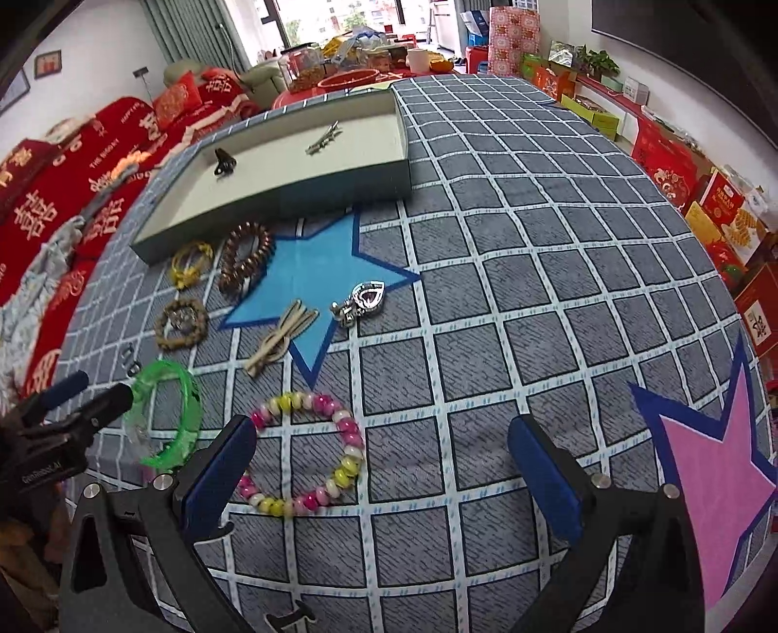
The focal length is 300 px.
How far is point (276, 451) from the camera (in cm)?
13.9
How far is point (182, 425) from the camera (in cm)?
14.1
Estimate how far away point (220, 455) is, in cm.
8.1
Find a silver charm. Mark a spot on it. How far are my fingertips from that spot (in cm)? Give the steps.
Where the fingertips would meet: pixel (383, 415), depth ≈ 12.9 cm
Silver charm: pixel (365, 297), depth ≈ 17.0 cm
Ahead = object depth - fingertip depth = 17.0 - 12.9 = 4.1 cm
Right of the fingertips ≈ -1.0 cm
Down from the fingertips ≈ -5.6 cm
Distance = √(ahead² + right² + down²) = √(4.1² + (-1.0)² + (-5.6)²) = 7.0 cm
